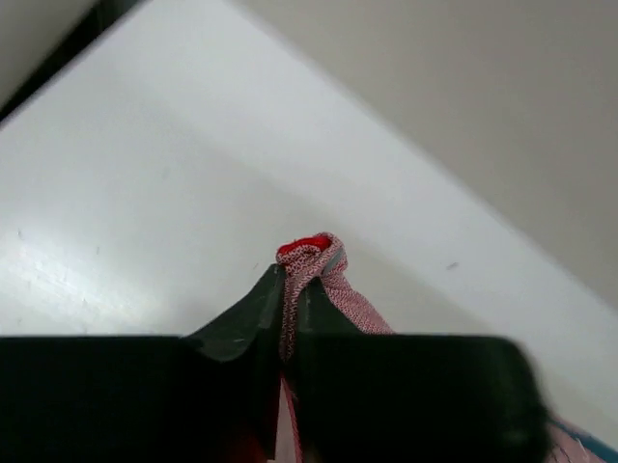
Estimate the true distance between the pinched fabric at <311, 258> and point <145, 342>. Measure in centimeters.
Approx. 10.8 cm
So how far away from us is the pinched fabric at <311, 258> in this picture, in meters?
Approx. 0.141 m
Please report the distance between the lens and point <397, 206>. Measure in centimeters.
Approx. 53.7 cm
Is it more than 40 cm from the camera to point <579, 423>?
Yes
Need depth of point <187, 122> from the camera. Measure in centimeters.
Approx. 44.3 cm
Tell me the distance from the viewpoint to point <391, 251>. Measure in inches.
Approx. 20.4 in
